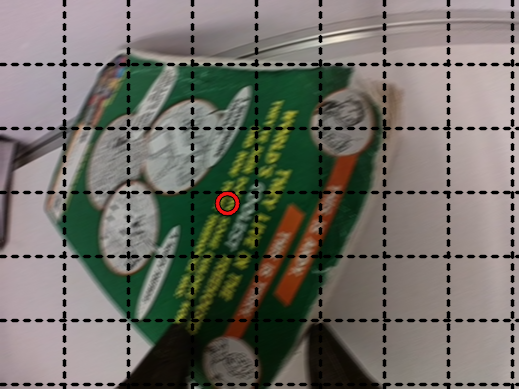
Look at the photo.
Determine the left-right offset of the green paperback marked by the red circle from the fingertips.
That's 1.1 cm to the left.
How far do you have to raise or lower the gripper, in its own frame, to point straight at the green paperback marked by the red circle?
Jog 4.3 cm up.
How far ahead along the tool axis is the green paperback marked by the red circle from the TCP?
Roughly 2.3 cm ahead of the tips.
